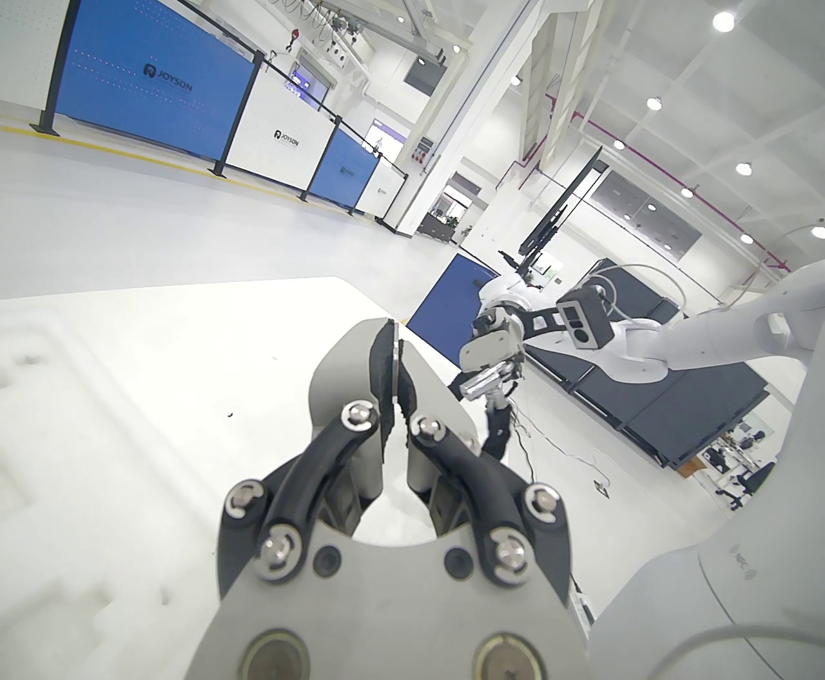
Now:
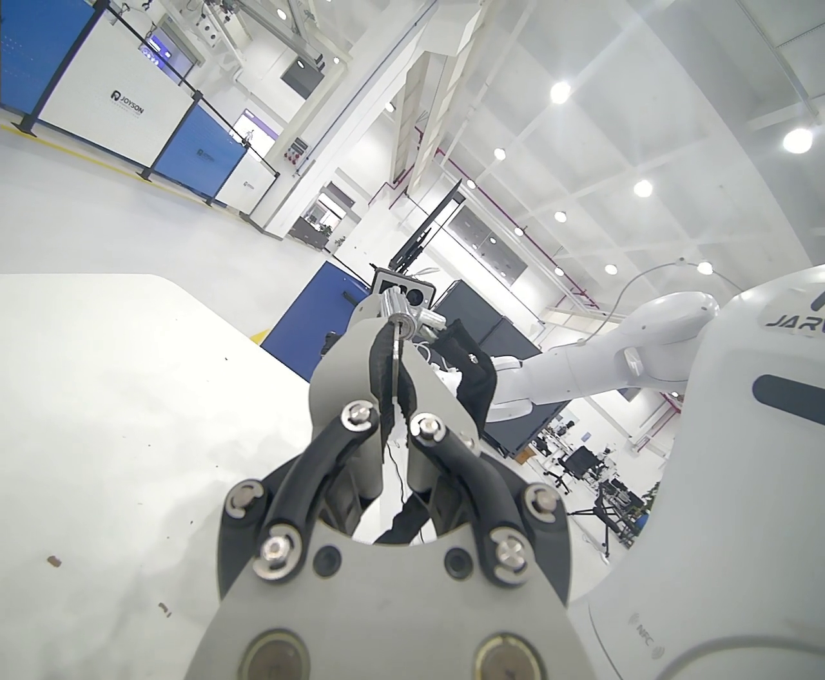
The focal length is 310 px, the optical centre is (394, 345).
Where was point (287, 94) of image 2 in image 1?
[411, 95]
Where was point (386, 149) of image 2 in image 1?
[514, 125]
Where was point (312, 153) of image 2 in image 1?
[437, 148]
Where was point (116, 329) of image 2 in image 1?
[320, 316]
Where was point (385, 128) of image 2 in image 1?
[512, 104]
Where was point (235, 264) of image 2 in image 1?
[374, 264]
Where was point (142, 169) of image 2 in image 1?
[300, 192]
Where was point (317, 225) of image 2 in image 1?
[443, 218]
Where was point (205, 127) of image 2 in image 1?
[344, 146]
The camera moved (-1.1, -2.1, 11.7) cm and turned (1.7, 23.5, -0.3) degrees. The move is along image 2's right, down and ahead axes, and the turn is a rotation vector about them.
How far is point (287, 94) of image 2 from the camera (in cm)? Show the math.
In image 1: (411, 95)
Lens distortion: too large to triangulate
Depth by eye ≈ 589.3 cm
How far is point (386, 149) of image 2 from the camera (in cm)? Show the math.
In image 1: (514, 125)
Lens distortion: too large to triangulate
Depth by eye ≈ 747.1 cm
